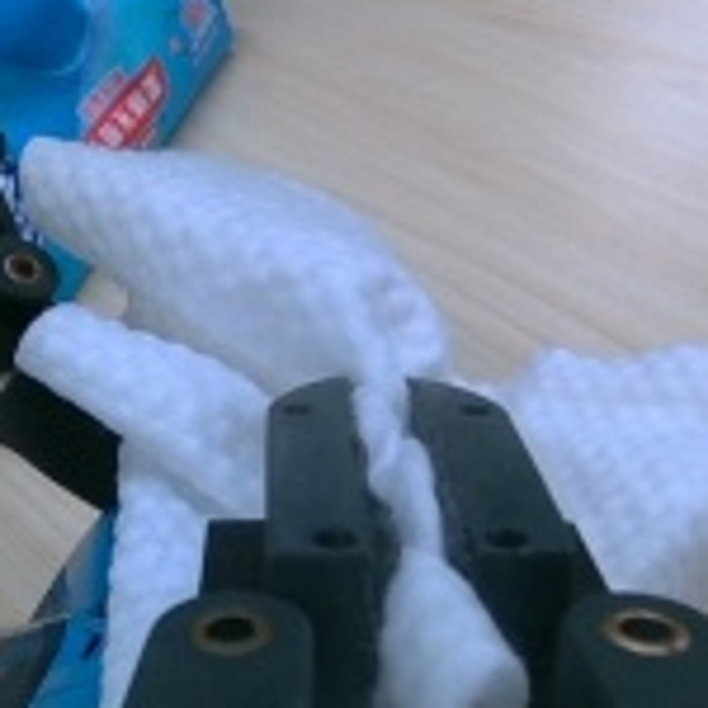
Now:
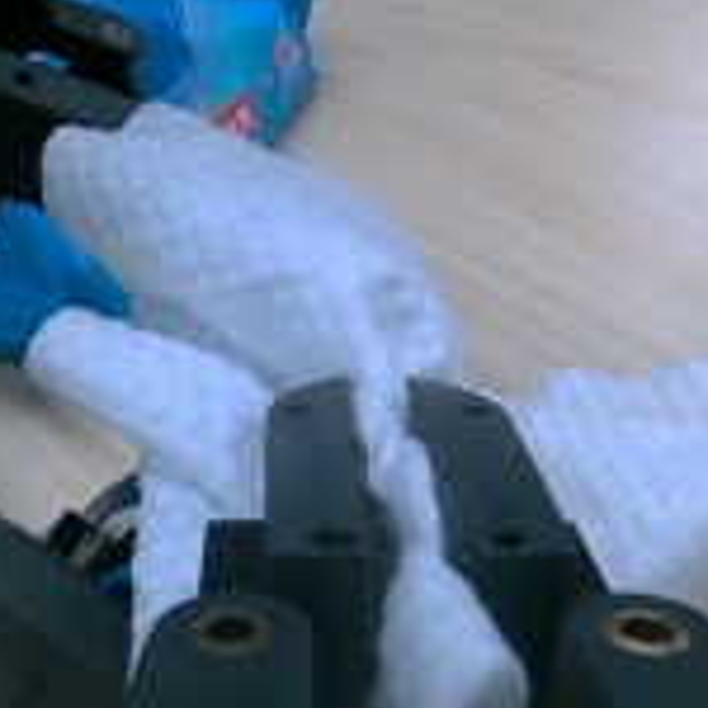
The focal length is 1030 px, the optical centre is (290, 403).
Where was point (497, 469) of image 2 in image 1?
on the gripper
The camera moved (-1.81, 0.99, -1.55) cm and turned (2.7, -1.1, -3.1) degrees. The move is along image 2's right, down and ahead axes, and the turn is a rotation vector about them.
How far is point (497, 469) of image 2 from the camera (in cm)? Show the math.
Match in image 1: it moves with the camera, so can't triangulate
Estimated depth ≈ 8.8 cm
